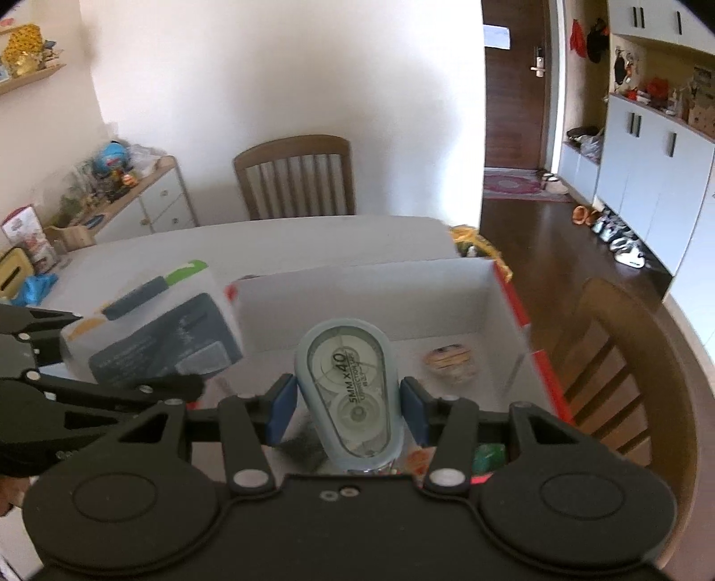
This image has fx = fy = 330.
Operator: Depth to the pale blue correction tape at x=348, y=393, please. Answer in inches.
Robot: ~4.8 in
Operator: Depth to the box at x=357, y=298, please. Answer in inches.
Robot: ~13.0 in
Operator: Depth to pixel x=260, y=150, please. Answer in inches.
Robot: ~40.9 in
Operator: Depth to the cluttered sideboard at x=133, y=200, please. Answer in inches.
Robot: ~36.1 in
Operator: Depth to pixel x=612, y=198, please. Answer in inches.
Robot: ~62.3 in
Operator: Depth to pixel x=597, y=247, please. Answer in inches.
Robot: ~64.3 in
